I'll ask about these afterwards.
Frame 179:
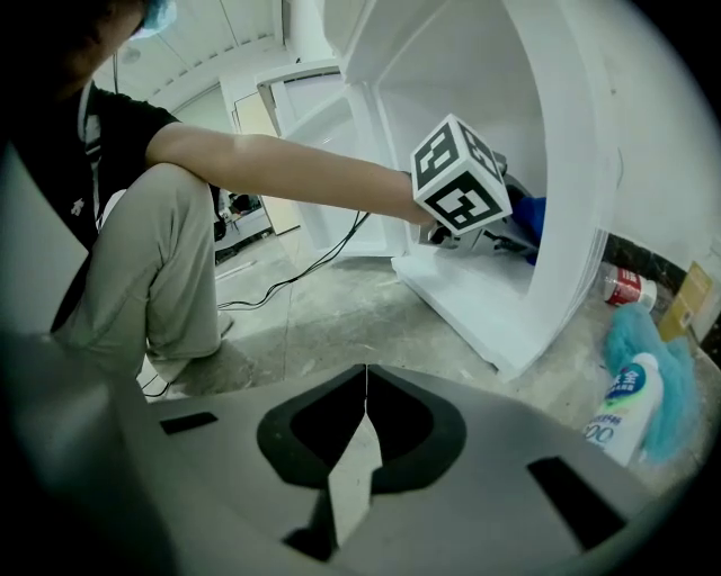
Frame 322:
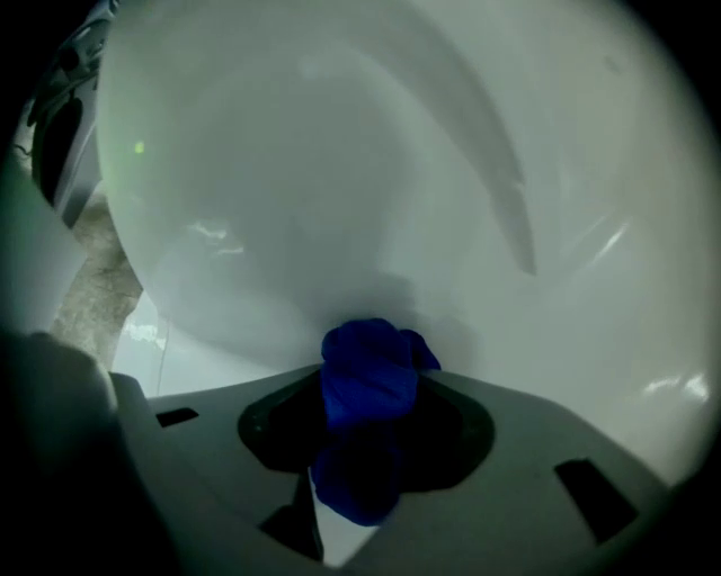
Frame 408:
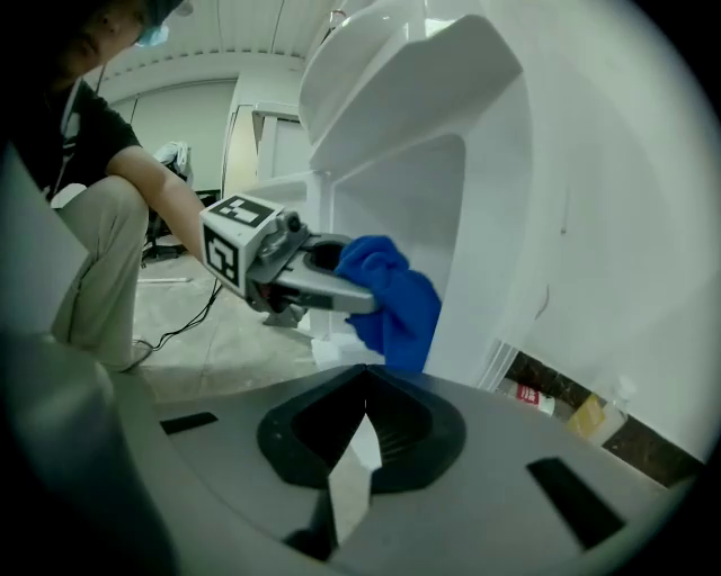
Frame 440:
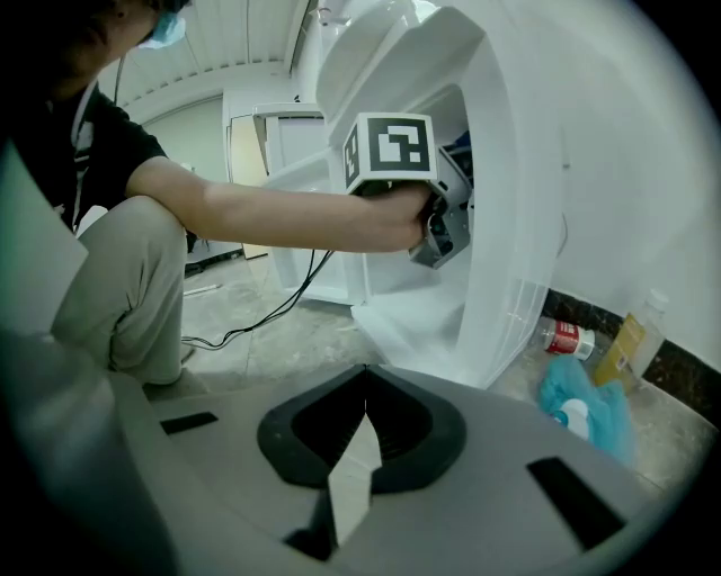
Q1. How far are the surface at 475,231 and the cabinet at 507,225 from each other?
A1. 0.026 meters.

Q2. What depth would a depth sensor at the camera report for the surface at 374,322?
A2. 0.345 meters.

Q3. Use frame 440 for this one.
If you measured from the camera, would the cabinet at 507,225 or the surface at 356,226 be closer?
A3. The cabinet at 507,225.

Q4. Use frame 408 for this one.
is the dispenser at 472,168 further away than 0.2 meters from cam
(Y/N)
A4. N.

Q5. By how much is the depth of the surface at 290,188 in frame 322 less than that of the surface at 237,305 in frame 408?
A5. 0.476 meters.

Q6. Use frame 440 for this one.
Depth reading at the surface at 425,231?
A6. 0.173 meters.

